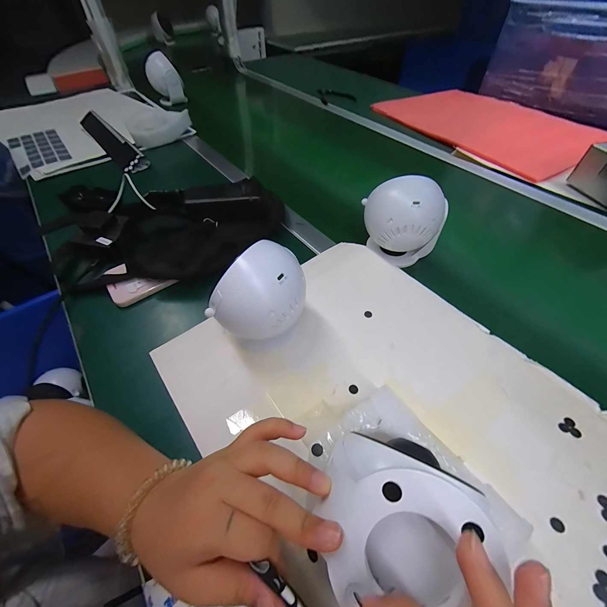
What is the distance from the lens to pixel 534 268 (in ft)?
3.749

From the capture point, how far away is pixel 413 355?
338 millimetres

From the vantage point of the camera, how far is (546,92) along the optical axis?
2.648ft

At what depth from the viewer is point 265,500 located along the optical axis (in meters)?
0.157

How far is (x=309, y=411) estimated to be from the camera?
0.297 meters

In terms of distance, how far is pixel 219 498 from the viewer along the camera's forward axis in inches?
6.25

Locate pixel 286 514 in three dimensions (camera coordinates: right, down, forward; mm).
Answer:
(-9, 115, 153)

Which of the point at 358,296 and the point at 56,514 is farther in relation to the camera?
the point at 358,296

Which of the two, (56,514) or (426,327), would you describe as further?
(426,327)

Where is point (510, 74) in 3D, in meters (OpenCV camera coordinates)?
(0.626, -0.695, 0.847)

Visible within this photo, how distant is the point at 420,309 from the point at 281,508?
297 millimetres

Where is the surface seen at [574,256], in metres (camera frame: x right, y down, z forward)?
(1.008, -0.176, 1.041)

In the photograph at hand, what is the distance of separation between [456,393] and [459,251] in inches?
45.53

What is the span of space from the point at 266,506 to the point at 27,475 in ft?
0.688

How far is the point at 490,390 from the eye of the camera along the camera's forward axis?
31.1 cm

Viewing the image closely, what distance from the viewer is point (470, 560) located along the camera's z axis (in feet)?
0.380

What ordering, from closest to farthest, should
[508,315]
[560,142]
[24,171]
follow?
[24,171], [560,142], [508,315]

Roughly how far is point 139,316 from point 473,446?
1.405ft

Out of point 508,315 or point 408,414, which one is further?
point 508,315

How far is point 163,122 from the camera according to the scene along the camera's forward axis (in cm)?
69.4

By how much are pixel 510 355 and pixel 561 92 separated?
3.064 feet

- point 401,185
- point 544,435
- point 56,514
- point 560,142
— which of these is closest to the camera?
point 56,514

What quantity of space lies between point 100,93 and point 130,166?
613 millimetres
